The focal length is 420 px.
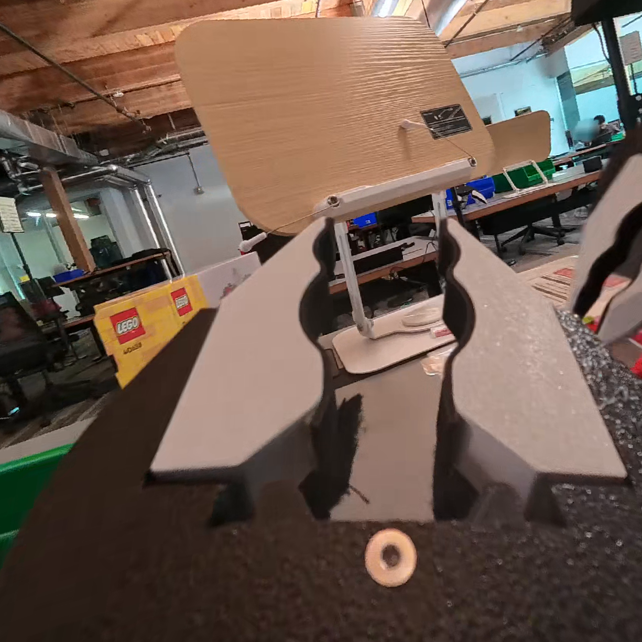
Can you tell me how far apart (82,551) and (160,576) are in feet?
0.05

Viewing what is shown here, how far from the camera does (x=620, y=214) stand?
0.19 meters

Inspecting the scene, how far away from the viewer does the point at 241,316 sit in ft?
0.31

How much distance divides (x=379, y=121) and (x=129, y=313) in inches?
12.52

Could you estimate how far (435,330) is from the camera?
434 mm

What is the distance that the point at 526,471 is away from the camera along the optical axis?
63 mm

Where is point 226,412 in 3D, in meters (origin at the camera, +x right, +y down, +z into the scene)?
(-0.014, 0.014, 0.077)

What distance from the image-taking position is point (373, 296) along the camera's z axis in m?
1.77

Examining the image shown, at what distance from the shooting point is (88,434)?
77 mm

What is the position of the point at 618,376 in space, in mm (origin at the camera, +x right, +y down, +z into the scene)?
(55, 10, 72)

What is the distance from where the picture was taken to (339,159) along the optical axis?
0.42m

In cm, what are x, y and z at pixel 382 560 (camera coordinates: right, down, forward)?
(0.8, 2.9, 5.6)

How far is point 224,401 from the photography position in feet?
0.26

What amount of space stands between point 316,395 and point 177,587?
3.2 centimetres

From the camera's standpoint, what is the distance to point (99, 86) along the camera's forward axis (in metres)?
5.08
